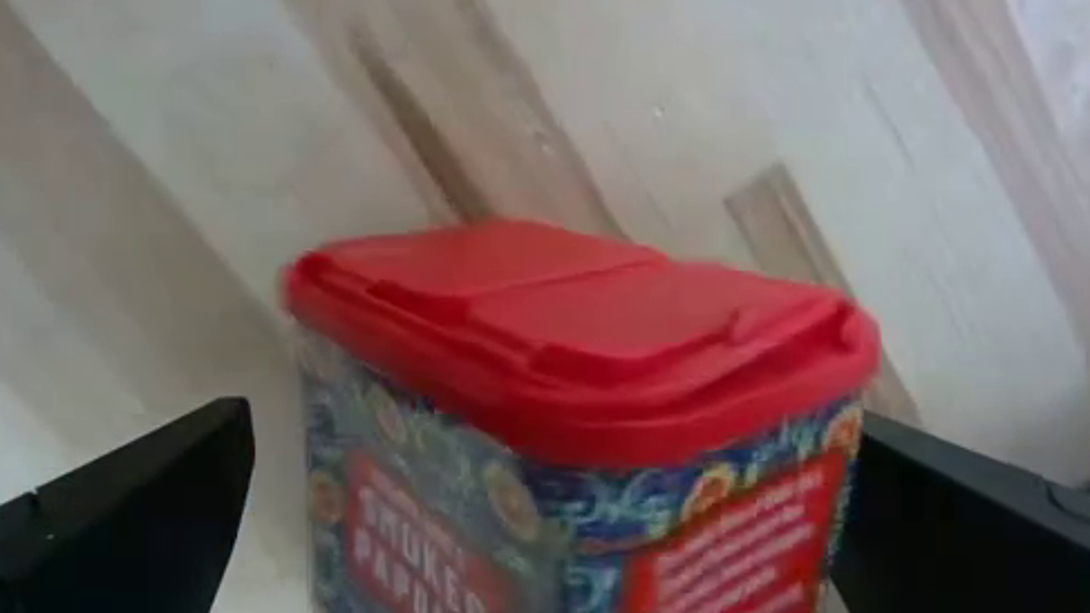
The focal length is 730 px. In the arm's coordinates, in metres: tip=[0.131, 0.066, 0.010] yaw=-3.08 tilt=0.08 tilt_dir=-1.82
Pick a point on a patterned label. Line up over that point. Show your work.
Patterned label: pixel (587, 551)
Where the gripper would land: (533, 431)
Gap right in the image ≈ -0.001 m
Gap up in the image ≈ 0.011 m (measured in the arm's xy plane; from this camera angle, the point appears below the landing spot)
Image right, in the arm's axes = (cos(yaw), sin(yaw)) = (cos(-3.08), sin(-3.08)) = (-0.998, -0.062)
Image up, in the arm's axes = (-sin(yaw), cos(yaw)) = (0.062, -0.998)
Move = gap right * image right + gap up * image up = -0.001 * (-0.998, -0.062) + 0.011 * (0.062, -0.998) = (0.002, -0.011) m
Goal = tip + move = (0.131, 0.066) + (0.002, -0.011) = (0.133, 0.055) m
Distance to move = sqrt(0.002^2 + (-0.011)^2) = 0.011 m
Lined up before the move (within 0.02 m)? 0.011 < 0.02, so yes
